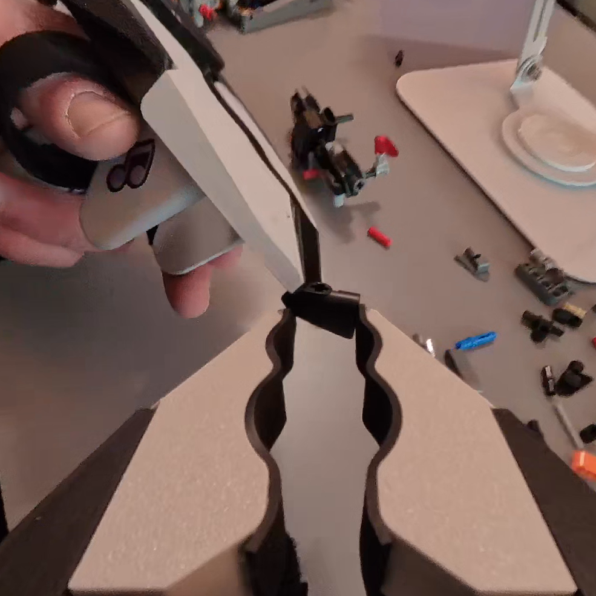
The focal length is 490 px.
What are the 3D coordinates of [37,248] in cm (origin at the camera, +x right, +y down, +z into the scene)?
(-10.2, -1.7, 20.1)

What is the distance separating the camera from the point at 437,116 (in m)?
0.379

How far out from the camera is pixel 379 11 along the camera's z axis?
47.6cm

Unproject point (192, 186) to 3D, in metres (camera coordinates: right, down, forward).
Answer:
(-0.029, -0.030, 0.144)

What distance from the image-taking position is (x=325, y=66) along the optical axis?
1.328ft

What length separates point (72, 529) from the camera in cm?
6.8

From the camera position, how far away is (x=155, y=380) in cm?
21.9

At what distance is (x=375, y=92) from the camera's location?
0.393 m

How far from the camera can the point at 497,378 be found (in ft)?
0.795

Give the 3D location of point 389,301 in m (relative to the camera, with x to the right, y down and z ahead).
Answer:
(0.051, 0.003, 0.266)

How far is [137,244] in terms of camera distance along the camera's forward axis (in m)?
0.267

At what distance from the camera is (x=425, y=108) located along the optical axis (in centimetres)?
38.1

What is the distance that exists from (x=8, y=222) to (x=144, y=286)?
0.235 ft
